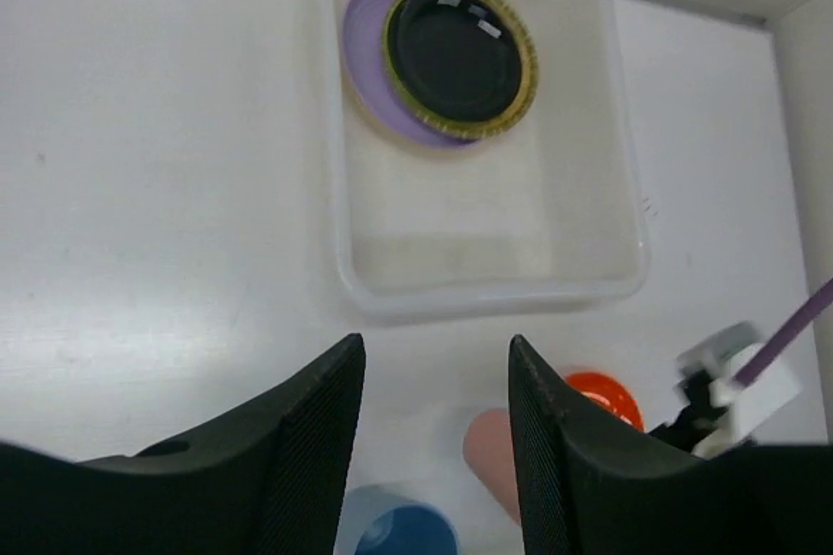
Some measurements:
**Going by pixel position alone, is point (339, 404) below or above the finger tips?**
Below.

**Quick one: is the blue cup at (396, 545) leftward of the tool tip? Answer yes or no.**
yes

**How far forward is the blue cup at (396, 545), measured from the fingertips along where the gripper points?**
Approx. 4.8 cm.

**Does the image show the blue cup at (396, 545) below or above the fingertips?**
Below.

